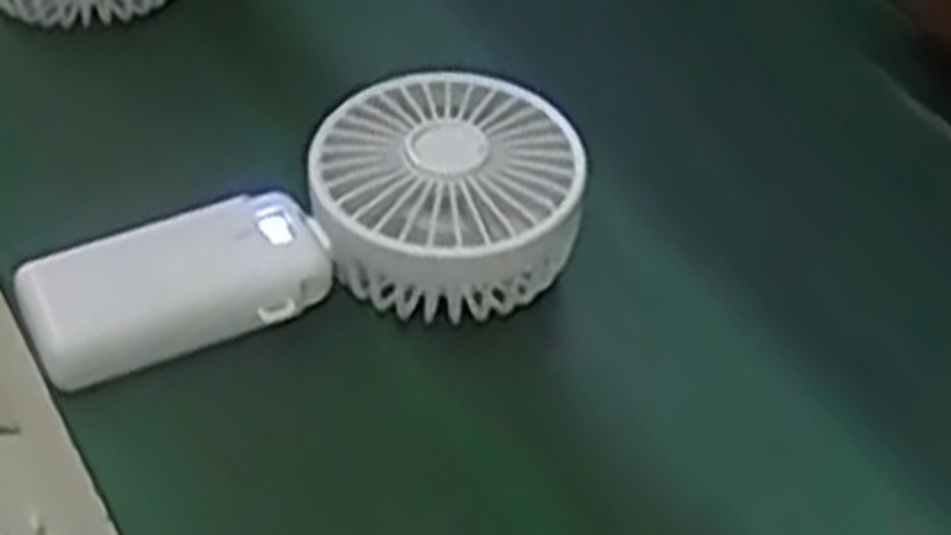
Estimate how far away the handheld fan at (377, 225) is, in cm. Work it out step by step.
Opposite edges: (14, 272), (589, 170)
Actual size ≈ 19.2 cm
Size in the image = √((589 - 14)² + (272 - 170)²) = 584 px
Focal length ≈ 1520 px
Depth = focal length · actual size / size in the image = 1520 · 19.2 / 584 = 50.0 cm
